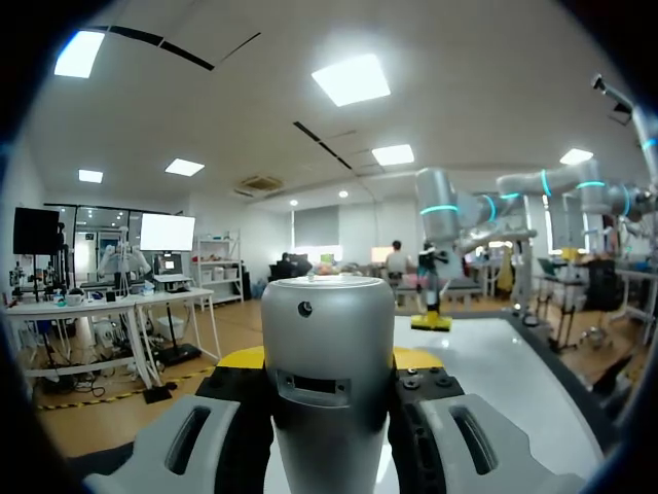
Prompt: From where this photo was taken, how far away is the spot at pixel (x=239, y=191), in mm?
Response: Around 4558 mm.

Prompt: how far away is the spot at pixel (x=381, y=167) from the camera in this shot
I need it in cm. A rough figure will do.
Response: Around 373 cm.

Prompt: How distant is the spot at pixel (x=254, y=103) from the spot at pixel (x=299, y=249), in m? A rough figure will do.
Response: Around 4.47 m.

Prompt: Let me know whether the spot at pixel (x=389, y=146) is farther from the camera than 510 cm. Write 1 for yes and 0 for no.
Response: 0

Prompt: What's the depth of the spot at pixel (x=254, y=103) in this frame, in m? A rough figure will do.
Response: Around 1.81 m.

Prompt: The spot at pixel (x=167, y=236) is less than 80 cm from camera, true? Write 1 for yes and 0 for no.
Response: 0

